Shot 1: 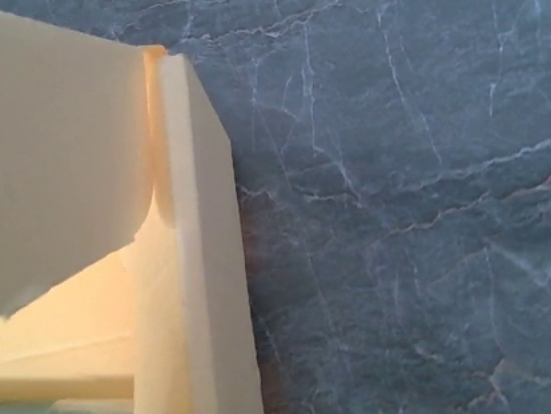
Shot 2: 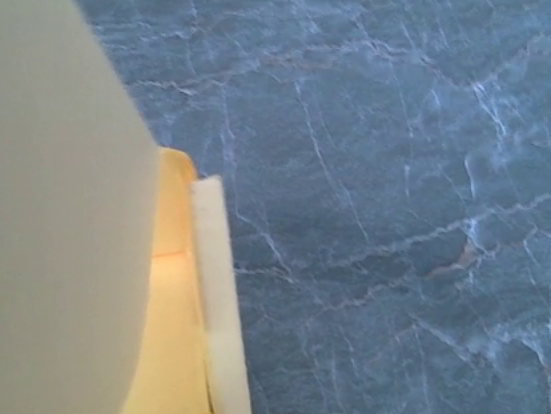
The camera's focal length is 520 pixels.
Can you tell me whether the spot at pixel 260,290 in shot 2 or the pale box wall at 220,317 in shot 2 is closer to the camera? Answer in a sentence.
Between the spot at pixel 260,290 in shot 2 and the pale box wall at 220,317 in shot 2, the one that comes first in depth is the pale box wall at 220,317 in shot 2.

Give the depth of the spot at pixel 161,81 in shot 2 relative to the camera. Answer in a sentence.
The range from the camera to the spot at pixel 161,81 in shot 2 is 5.9 inches.

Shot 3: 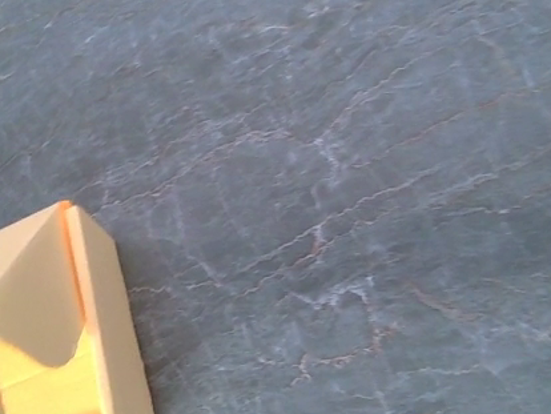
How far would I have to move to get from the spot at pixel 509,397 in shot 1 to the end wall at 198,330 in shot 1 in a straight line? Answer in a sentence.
Taking depth into account, the spot at pixel 509,397 in shot 1 and the end wall at 198,330 in shot 1 are 3.0 inches apart.

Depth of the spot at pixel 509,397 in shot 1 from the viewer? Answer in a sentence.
Seen from the camera, the spot at pixel 509,397 in shot 1 lies at a depth of 4.7 inches.

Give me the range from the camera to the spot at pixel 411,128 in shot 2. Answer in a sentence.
The spot at pixel 411,128 in shot 2 sits 6.0 inches from the camera.

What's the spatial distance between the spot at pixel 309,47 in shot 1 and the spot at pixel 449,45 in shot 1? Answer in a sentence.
The distance from the spot at pixel 309,47 in shot 1 to the spot at pixel 449,45 in shot 1 is 1.5 inches.

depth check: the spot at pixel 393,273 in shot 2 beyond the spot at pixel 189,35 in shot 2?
no

